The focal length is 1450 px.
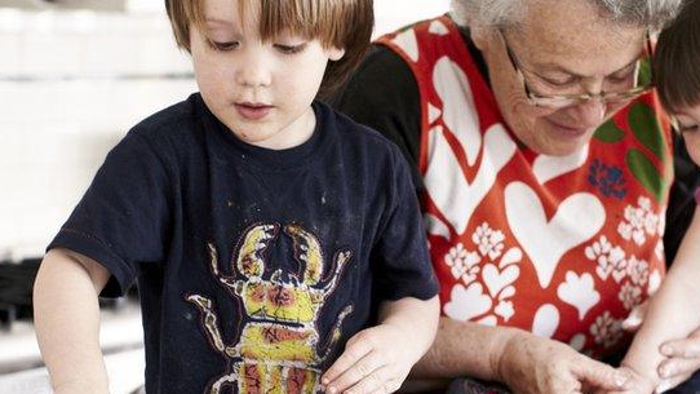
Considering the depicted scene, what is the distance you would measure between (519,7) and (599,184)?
0.29m

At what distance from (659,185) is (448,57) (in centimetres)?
32

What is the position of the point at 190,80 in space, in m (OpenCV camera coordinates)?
(-0.34, -0.25, 3.13)

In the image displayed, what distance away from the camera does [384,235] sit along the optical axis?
1.46 m

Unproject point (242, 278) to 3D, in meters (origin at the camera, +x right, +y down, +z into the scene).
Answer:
(-0.10, 0.08, 1.38)

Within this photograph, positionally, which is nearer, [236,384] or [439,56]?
[236,384]

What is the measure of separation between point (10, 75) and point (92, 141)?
0.74ft

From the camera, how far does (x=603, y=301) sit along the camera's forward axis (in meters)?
1.75

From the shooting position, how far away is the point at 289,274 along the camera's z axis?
1395 millimetres

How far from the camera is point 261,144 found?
55.3 inches

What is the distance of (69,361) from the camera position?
122 centimetres

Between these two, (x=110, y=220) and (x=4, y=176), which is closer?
(x=110, y=220)

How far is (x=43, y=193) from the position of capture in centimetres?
293

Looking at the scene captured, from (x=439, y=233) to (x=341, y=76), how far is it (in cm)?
27

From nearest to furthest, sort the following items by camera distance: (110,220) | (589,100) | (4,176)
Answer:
(110,220)
(589,100)
(4,176)

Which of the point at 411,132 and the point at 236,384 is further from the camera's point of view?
the point at 411,132

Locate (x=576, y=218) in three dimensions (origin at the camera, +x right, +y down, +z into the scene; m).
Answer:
(0.27, 0.03, 1.74)

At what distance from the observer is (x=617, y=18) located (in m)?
1.56

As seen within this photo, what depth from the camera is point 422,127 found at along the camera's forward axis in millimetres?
1687

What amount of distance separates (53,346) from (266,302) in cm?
23

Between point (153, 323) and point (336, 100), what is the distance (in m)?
0.41

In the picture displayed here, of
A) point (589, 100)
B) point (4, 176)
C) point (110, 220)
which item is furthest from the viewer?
point (4, 176)

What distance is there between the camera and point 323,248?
1.41 m
